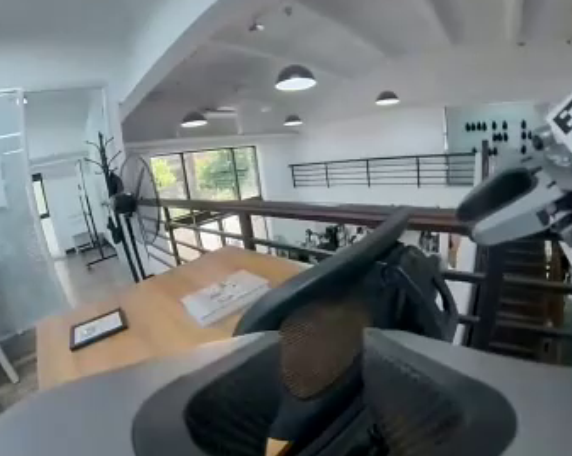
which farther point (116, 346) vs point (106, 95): Point (106, 95)
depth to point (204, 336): 729 mm
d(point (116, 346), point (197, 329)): 267 mm
